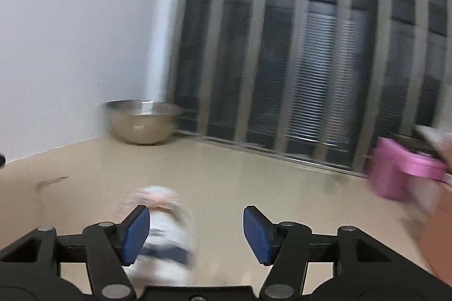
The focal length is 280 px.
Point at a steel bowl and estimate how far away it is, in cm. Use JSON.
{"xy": [142, 120], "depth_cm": 70.5}
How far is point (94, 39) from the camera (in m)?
0.65
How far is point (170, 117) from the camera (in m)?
0.73
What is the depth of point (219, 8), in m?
0.79
